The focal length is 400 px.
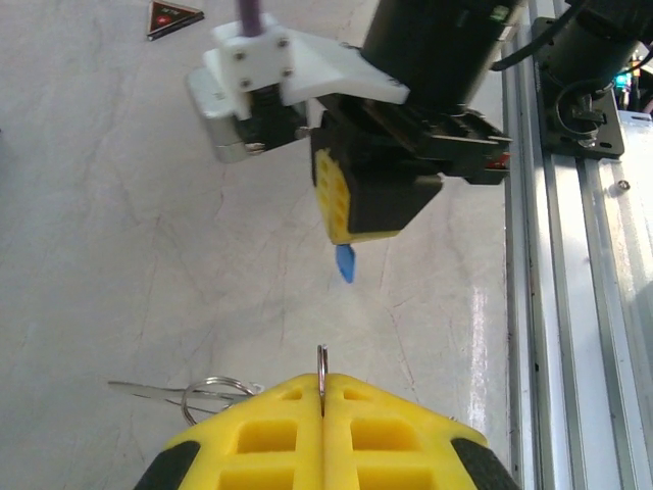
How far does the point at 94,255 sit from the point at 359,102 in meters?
0.244

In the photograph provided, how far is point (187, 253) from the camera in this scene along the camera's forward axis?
311 mm

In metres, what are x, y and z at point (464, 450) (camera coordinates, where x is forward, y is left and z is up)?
(0.060, -0.022, -0.031)

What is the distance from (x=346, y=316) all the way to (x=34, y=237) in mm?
255

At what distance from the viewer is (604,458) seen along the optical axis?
247 millimetres

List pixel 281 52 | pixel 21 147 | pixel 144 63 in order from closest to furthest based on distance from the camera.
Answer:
pixel 281 52
pixel 21 147
pixel 144 63

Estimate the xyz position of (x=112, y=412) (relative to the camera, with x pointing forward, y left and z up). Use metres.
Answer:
(0.255, 0.133, -0.107)

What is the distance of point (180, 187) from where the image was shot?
341 millimetres

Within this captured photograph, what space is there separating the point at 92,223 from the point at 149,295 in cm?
8.6

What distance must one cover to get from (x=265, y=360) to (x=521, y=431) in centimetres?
17.3

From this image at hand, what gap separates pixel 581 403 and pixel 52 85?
53.4 cm

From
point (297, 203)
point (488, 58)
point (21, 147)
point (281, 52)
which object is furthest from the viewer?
point (21, 147)

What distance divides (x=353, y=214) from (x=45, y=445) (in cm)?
23.7

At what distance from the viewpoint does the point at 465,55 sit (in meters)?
0.156

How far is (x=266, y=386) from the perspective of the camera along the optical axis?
26.5 cm

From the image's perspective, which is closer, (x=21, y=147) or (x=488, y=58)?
(x=488, y=58)

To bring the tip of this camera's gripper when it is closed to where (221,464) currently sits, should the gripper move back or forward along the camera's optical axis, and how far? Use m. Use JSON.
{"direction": "back", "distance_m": 0.034}

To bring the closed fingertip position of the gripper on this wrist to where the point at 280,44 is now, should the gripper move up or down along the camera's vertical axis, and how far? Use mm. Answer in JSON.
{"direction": "up", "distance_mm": 98}

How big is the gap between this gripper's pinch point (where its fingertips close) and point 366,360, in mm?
188

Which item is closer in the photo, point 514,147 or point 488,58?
point 488,58

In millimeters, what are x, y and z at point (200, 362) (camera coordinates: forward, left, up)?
(271, 82, -79)

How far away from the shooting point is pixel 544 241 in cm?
32.1

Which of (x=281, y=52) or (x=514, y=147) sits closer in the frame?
(x=281, y=52)

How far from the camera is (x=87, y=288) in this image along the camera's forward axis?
0.969ft

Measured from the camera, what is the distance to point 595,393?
0.869ft

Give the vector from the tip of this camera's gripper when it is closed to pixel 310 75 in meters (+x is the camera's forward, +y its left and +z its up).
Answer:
(0.050, 0.004, 0.096)

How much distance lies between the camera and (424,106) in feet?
0.552
